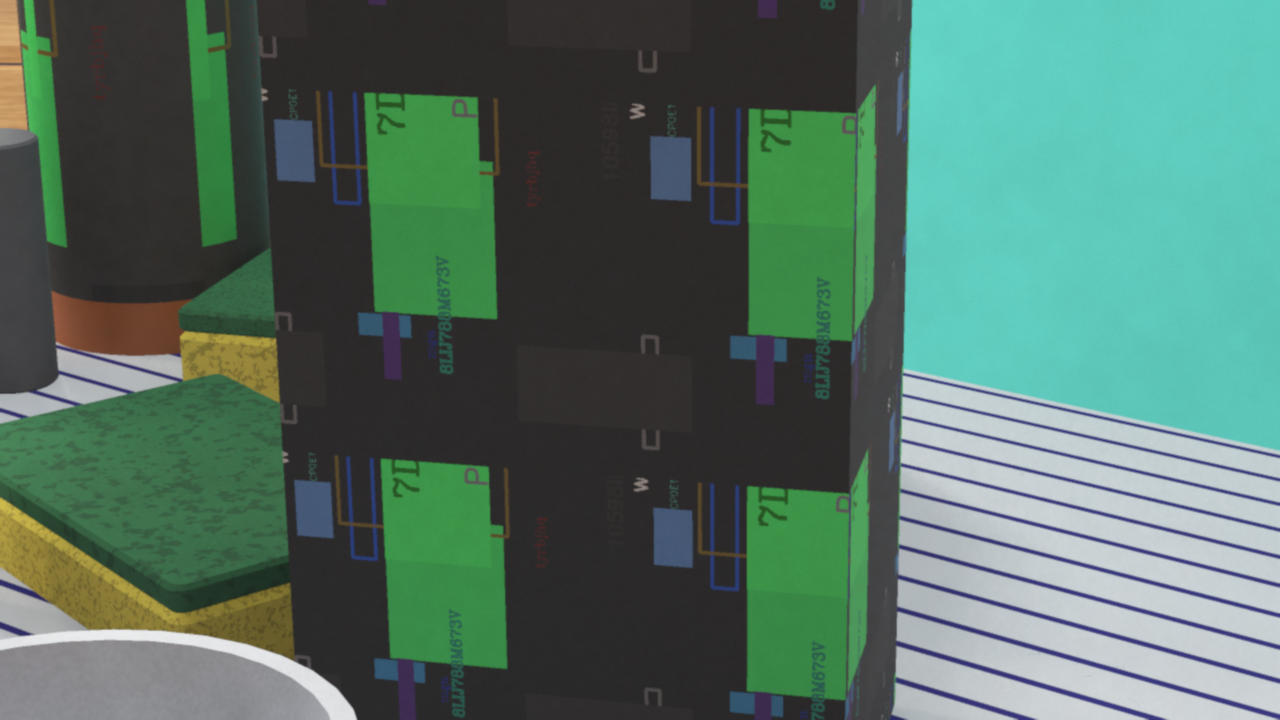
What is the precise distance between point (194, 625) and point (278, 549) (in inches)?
0.94

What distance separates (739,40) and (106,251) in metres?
0.342

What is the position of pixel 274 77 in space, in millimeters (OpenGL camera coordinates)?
(-58, 45, -403)

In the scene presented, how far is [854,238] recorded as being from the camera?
39.0cm

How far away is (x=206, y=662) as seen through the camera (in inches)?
12.62

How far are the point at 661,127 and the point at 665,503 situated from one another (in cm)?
6.2

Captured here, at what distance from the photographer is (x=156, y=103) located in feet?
2.209

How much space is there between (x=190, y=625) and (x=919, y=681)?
142 mm

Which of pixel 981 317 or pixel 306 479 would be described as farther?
pixel 981 317

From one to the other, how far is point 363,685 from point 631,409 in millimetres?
72

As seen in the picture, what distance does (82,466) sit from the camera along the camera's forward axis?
545 mm

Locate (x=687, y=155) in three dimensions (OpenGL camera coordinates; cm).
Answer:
(0.7, 3.2, -39.1)

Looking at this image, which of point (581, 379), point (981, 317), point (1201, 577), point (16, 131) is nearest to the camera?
point (581, 379)

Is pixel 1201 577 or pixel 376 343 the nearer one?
pixel 376 343

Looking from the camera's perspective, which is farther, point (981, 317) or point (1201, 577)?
point (981, 317)

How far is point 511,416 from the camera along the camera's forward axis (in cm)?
41.2

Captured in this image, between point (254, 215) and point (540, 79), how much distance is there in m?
0.324

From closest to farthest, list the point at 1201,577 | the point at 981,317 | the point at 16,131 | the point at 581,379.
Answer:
the point at 581,379 < the point at 1201,577 < the point at 16,131 < the point at 981,317

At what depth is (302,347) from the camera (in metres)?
0.417

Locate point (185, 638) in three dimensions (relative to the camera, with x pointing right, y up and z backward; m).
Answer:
(-0.058, -0.036, -0.323)

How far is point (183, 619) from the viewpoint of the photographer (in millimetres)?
486

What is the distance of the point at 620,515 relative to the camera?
413mm

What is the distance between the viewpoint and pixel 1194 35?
85.9 cm
